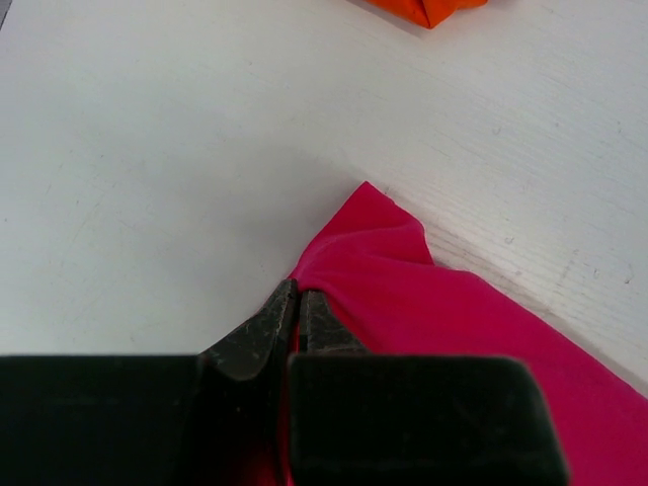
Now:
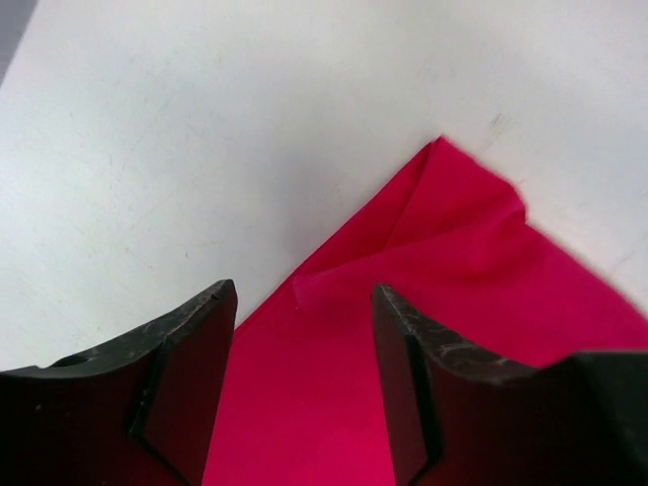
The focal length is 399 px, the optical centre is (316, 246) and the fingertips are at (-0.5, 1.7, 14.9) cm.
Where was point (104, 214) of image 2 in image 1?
[48, 310]
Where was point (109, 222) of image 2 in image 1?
[53, 317]
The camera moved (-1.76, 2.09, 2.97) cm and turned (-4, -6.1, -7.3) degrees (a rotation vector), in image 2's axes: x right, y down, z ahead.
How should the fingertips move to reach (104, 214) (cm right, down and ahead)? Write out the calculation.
In image 1: (48, 310)
Lens distortion: small
Corrected for the turn = (48, 310) rotated by (4, 6.1, 7.3) degrees = (103, 249)
Disparity in y = 249 - 214 = 35 px
Pixels from centre = 249 - 246 = 3 px
Depth = (focal length × move down - pixels from centre × move ahead) / disparity = (399 × 2.09 - 3 × 2.97) / 35 = (833.91 - 8.91) / 35 = 825 / 35 = 23.6 cm
Right of the camera = (x - centre x) × depth / focal length = (104 - 316) × 23.6 / 399 = -12.5 cm
Down from the camera = (y - centre y) × depth / focal length = (214 - 246) × 23.6 / 399 = -1.9 cm
From the fingertips = (right, down, depth) - fingertips = (-12.5, -1.9, 23.6) - (-0.5, 1.7, 14.9) = (-12.0, -3.6, 8.7) cm
Between the fingers? no
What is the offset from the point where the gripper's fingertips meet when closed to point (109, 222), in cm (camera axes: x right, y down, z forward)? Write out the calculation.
In image 1: (53, 317)
Lens distortion: small
Corrected for the turn = (53, 317) rotated by (4, 6.1, 7.3) degrees = (107, 256)
Disparity in y = 256 - 222 = 34 px
Pixels from centre = 256 - 246 = 10 px
Depth = (focal length × move down - pixels from centre × move ahead) / disparity = (399 × 2.09 - 10 × 2.97) / 34 = (833.91 - 29.7) / 34 = 804.21 / 34 = 23.7 cm
Right of the camera = (x - centre x) × depth / focal length = (109 - 316) × 23.7 / 399 = -12.3 cm
Down from the camera = (y - centre y) × depth / focal length = (222 - 246) × 23.7 / 399 = -1.4 cm
From the fingertips = (right, down, depth) - fingertips = (-12.3, -1.4, 23.7) - (-0.5, 1.7, 14.9) = (-11.8, -3.1, 8.8) cm
Between the fingers? no
